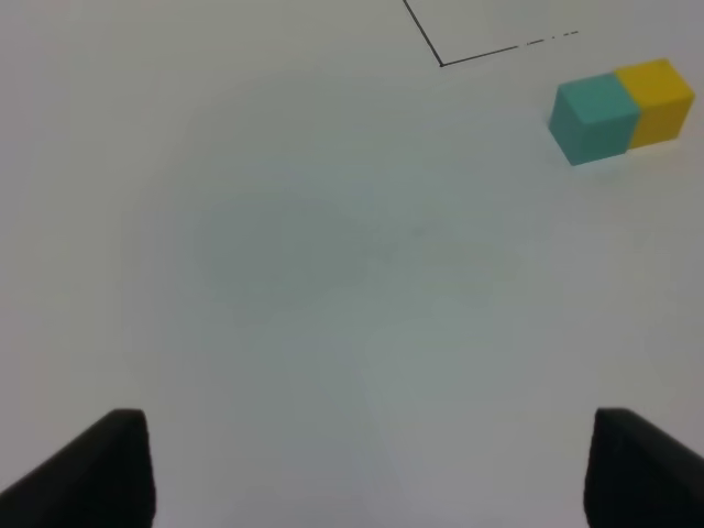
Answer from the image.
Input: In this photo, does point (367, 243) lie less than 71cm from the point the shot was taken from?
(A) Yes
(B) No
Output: A
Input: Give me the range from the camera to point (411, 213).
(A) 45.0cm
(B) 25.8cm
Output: A
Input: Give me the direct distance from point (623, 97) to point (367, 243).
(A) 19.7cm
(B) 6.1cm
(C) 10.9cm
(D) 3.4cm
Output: A
